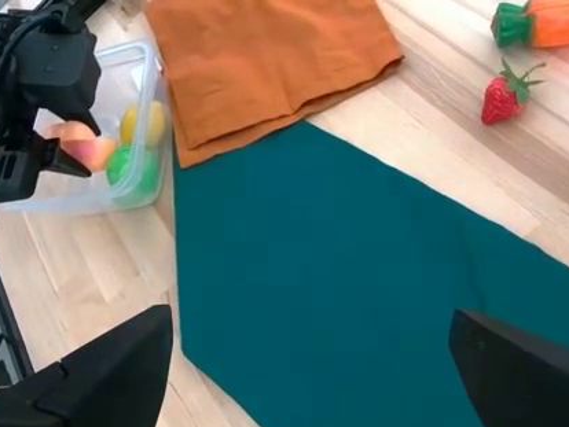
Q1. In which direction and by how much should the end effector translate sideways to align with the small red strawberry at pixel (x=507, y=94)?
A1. 168 millimeters right

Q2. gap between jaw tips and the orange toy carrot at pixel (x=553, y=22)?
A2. 354 millimeters

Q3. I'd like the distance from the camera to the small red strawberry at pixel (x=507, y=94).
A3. 326 millimeters

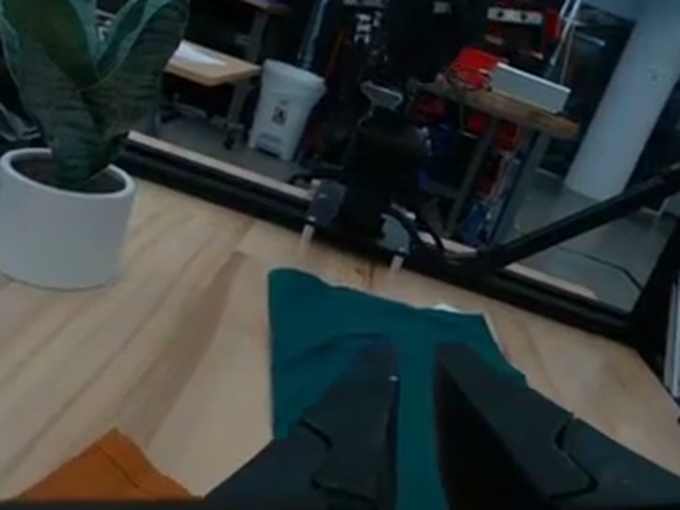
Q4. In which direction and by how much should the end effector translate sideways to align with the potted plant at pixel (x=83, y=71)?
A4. 185 millimeters left

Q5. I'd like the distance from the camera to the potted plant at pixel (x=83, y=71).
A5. 416 millimeters

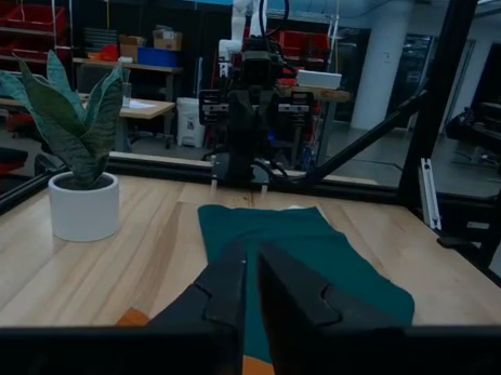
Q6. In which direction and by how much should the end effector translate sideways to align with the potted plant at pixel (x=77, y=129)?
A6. 185 millimeters left

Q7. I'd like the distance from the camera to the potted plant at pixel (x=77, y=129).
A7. 427 millimeters

